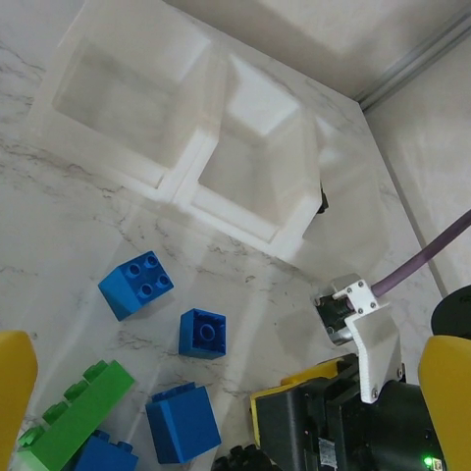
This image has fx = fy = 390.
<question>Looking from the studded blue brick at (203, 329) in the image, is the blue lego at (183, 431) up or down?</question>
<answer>down</answer>
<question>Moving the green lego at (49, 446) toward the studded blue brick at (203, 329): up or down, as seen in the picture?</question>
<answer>up</answer>
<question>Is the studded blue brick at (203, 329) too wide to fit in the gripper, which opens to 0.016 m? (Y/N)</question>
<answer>Y</answer>
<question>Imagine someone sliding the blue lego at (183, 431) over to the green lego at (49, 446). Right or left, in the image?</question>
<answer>left</answer>
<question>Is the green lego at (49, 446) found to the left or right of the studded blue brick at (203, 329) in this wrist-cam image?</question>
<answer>left</answer>
